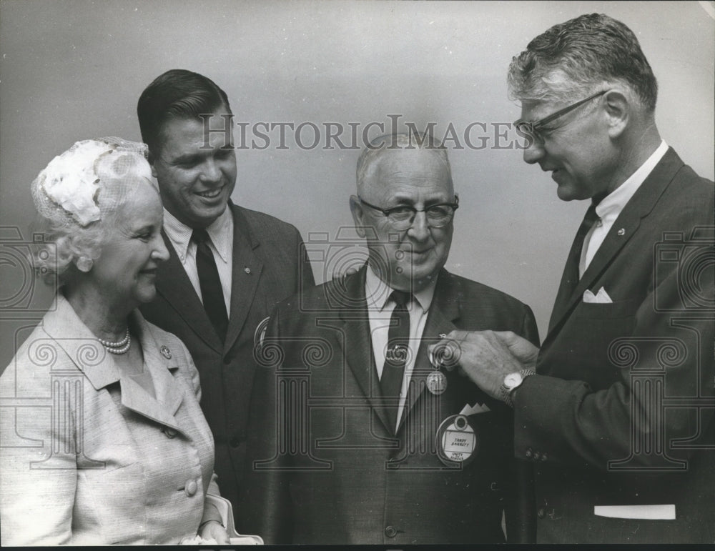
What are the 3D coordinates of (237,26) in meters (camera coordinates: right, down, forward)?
(-0.49, -1.02, 3.85)

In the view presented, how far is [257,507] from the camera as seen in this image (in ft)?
12.3

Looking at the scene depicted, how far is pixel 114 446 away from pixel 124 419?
0.10 meters

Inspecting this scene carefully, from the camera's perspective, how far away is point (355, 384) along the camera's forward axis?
3.74 m

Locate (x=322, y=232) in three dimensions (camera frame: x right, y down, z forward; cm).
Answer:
(-14, -17, 379)

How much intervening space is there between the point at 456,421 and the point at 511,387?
0.27 meters

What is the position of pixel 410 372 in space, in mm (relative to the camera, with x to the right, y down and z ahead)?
(211, 385, 3734)

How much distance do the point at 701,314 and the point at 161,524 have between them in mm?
2203

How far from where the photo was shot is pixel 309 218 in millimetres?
3797

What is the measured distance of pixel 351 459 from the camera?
373 cm

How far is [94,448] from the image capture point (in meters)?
3.40

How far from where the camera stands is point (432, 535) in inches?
147

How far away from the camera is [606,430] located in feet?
11.9

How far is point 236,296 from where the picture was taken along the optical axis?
12.4 feet

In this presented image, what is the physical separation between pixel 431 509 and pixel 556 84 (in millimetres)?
1743

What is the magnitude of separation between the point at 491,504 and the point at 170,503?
4.14ft

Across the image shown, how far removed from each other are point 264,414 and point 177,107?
50.0 inches

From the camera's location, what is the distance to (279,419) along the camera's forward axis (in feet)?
12.4
